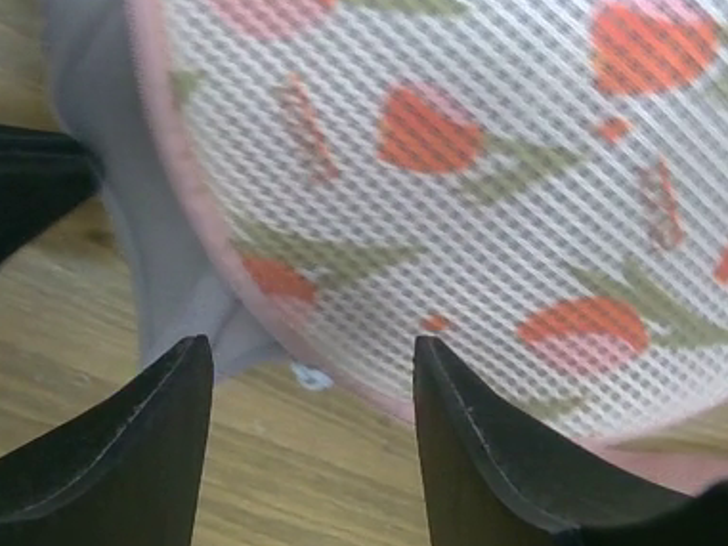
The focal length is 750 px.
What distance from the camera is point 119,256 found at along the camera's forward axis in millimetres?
227

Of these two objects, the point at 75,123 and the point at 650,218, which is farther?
the point at 75,123

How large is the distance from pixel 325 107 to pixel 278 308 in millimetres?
48

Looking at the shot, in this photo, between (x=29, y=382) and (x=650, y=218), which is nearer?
(x=650, y=218)

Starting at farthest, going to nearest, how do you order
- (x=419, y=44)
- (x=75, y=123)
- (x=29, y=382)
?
(x=29, y=382) → (x=75, y=123) → (x=419, y=44)

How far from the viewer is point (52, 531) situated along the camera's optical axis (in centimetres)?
6.8

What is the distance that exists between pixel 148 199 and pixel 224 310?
0.032 m

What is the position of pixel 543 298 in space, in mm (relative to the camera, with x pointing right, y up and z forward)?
(39, -6, 165)

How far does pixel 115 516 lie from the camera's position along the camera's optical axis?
0.086 meters

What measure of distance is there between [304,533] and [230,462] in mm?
36

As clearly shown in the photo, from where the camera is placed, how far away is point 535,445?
3.57 inches

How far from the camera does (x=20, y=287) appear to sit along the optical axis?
229 millimetres

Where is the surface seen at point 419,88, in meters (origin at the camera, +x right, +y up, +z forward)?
(0.011, 0.037, 0.150)

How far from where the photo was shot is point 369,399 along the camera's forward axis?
0.185m

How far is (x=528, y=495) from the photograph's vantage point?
7.4cm

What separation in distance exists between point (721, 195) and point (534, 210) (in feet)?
0.128

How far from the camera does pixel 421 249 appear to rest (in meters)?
0.161

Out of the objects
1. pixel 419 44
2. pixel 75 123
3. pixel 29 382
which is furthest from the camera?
pixel 29 382

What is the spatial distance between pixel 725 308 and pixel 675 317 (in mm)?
12

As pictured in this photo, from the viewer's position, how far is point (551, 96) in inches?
5.75

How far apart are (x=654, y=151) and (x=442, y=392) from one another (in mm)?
71

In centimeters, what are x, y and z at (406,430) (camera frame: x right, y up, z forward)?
(1.3, -5.1, 24.6)
